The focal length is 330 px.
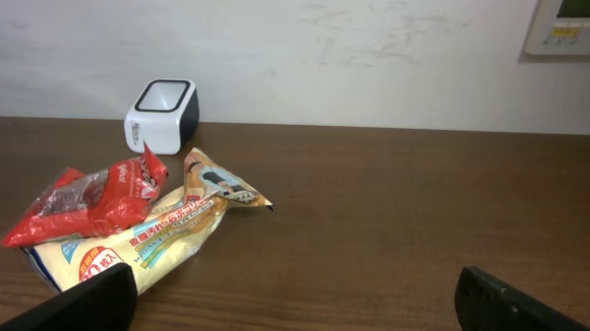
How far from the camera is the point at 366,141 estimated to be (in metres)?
0.566

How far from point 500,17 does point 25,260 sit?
70.0 centimetres

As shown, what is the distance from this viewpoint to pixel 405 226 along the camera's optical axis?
14.83 inches

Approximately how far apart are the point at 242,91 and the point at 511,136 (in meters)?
0.492

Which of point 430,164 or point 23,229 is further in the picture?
point 430,164

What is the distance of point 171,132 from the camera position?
0.499 meters

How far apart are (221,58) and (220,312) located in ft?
1.425

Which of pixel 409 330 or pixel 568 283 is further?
pixel 568 283

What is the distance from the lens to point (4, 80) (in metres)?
0.630

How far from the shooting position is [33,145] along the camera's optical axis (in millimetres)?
551

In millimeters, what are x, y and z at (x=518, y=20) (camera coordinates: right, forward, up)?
(349, 508, 226)

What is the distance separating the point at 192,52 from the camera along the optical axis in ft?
1.883

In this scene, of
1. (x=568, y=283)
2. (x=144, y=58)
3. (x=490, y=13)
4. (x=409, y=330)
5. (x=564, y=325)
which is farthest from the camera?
(x=144, y=58)

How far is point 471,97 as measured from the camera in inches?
22.59

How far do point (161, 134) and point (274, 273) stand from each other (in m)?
0.302

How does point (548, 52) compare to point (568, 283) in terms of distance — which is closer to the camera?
point (568, 283)

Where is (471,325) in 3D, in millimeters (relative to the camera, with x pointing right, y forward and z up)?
(47, 87, -43)

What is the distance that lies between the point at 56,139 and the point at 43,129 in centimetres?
7.0

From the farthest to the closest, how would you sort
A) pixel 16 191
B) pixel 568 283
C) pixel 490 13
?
pixel 490 13
pixel 16 191
pixel 568 283

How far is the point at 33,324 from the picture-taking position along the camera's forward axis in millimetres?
61

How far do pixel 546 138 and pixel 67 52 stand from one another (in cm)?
87.6

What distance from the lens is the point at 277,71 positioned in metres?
0.578

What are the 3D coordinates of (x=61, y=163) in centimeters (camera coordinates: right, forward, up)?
(-35.5, 49.7, 0.2)
